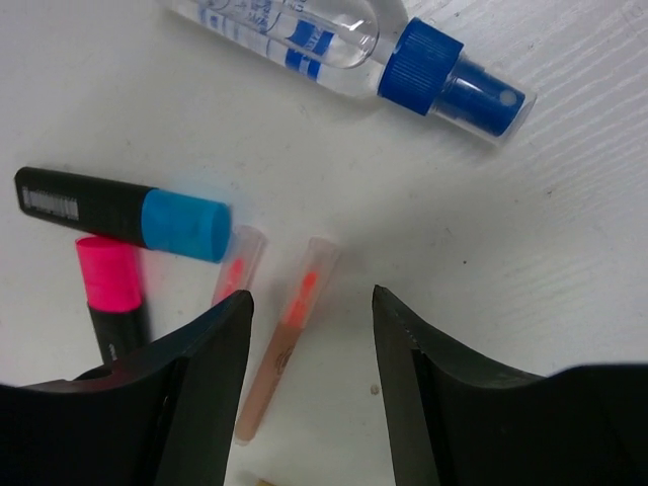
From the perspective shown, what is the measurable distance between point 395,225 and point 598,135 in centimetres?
7.0

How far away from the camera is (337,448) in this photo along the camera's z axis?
0.635 ft

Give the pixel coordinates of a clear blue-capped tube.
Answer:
[305, 30]

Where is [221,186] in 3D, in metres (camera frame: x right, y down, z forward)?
(-0.043, -0.024, 0.164)

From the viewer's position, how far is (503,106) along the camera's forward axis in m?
0.108

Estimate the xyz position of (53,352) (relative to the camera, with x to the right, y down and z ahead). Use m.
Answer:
(-0.158, 0.062, 0.229)

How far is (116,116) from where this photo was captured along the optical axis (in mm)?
166

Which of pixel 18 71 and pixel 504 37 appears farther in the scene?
pixel 18 71

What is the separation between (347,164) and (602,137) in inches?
3.21

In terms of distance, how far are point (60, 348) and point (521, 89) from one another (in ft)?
0.844

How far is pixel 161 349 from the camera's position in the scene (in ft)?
0.293

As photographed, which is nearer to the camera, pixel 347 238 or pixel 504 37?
pixel 504 37

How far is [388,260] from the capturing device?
6.09 inches

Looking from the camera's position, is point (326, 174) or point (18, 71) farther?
point (18, 71)

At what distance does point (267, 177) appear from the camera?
15.7cm

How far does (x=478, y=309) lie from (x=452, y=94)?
81mm

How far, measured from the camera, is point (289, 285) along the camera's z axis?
6.71 inches

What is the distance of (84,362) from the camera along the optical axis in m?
0.224
